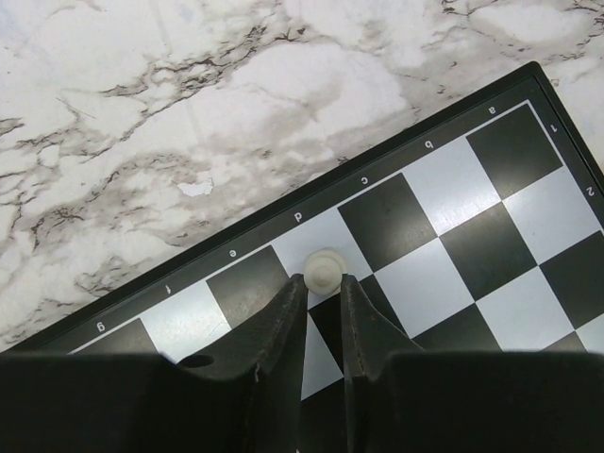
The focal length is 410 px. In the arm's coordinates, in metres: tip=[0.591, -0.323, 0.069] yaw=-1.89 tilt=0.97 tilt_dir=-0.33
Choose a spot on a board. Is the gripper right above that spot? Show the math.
Board: at (471, 219)
Where the gripper would land: (324, 282)
Offset right in the picture ≈ 0.062 m
Offset up in the picture ≈ 0.026 m
Picture right, in the arm's axes = (cos(yaw), sin(yaw)) = (cos(-1.89), sin(-1.89)) = (-0.314, -0.949)
Picture up, in the arm's axes = (-sin(yaw), cos(yaw)) = (0.949, -0.314)
Move = offset right · picture right + offset up · picture up = 0.062 · (-0.314, -0.949) + 0.026 · (0.949, -0.314) = (0.005, -0.067) m
Target = tip + move = (0.591, -0.323) + (0.005, -0.067) = (0.596, -0.390) m
Length of the move = √(0.005² + (-0.067)²) = 0.067 m
Lined up (within 0.02 m)? 0.067 ≥ 0.02, so no
